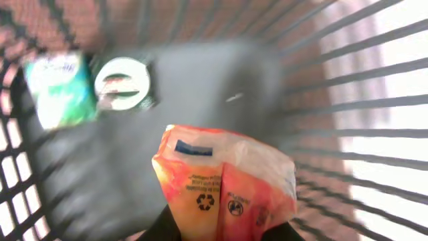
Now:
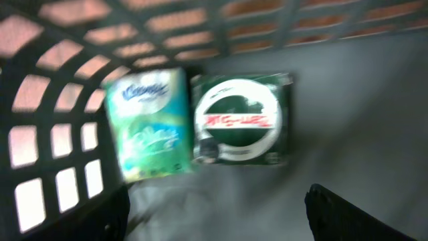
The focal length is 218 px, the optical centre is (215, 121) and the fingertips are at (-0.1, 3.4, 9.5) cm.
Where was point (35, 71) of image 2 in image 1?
out of view
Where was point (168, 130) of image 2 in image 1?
[76, 91]
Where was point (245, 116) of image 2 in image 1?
[128, 81]
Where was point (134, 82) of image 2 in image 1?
[47, 61]
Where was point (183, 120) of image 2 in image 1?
[87, 85]
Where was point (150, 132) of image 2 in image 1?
[64, 93]
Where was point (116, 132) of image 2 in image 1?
[36, 96]
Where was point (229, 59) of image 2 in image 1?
[115, 48]
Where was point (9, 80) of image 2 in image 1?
out of view
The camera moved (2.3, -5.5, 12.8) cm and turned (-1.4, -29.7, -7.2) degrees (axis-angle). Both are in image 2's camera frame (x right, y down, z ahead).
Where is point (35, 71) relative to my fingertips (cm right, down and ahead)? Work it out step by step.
Same point in image 1: out of view, so can't triangulate
Depth by eye ≈ 11.1 cm
Right of the camera = (x − centre x) × depth ÷ focal length = (35 − 215) × 11.1 ÷ 218 = -9.2 cm
Down from the camera = (y − centre y) × depth ÷ focal length = (71 − 121) × 11.1 ÷ 218 = -2.5 cm
Offset = (right, down, depth) − fingertips = (-9.2, -2.5, 11.1) − (-0.1, 3.4, 9.5) = (-9.1, -5.9, 1.6) cm
Would closing now pinch that exact spot? no
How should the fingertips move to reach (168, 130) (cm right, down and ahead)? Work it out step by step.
Same point in image 1: (76, 91)
Lens distortion: small
With the camera's turn undone = (76, 91) rotated by (1.4, 29.7, 7.2) degrees = (208, 82)
Parallax in y = 82 − 130 = -48 px
Pixels from centre = 82 − 121 = -39 px
Depth = (focal length × move down − pixels from centre × move ahead) ÷ parallax = (218 × (-5.5) − (-39) × 12.8) ÷ (-48) = (-1199 − (-499.2)) ÷ (-48) = -699.8 ÷ (-48) = 14.6 cm
Right of the camera = (x − centre x) × depth ÷ focal length = (168 − 215) × 14.6 ÷ 218 = -3.1 cm
Down from the camera = (y − centre y) × depth ÷ focal length = (130 − 121) × 14.6 ÷ 218 = 0.6 cm
Offset = (right, down, depth) − fingertips = (-3.1, 0.6, 14.6) − (-0.1, 3.4, 9.5) = (-3.0, -2.8, 5.1) cm
Would closing now pinch that exact spot? no
